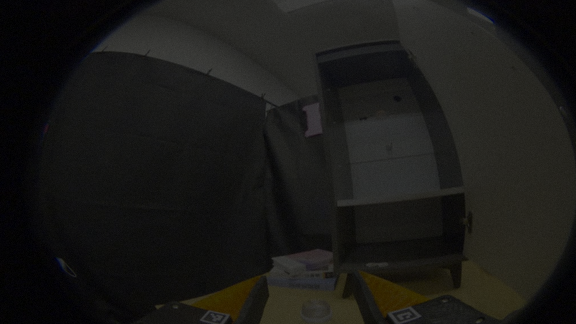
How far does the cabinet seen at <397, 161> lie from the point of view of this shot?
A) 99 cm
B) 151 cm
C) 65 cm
C)

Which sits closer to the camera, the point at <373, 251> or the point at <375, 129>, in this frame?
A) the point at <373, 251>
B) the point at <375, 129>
A)

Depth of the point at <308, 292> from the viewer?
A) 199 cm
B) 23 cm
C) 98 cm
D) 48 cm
D)

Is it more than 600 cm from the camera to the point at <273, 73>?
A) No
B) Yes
A)

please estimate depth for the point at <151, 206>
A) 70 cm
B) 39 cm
A)

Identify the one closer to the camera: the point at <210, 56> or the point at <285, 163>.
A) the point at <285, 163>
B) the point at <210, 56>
A)

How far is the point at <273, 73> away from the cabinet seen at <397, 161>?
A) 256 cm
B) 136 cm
A)

